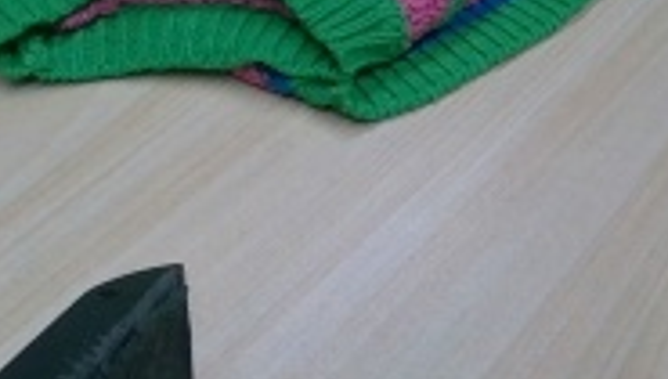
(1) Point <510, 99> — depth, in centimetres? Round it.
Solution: 21 centimetres.
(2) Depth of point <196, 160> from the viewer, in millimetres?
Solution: 198 millimetres.
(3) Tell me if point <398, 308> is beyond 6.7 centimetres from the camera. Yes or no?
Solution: Yes.
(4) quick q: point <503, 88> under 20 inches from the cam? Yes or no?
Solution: Yes.
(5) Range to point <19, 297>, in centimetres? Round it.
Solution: 17 centimetres.
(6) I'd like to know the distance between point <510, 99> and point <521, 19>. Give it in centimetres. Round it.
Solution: 3 centimetres.
